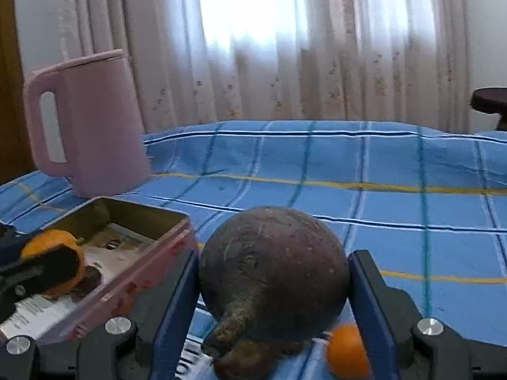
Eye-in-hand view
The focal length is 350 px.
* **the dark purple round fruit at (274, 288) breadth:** 4.6 cm.
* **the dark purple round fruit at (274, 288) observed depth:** 9.3 cm.
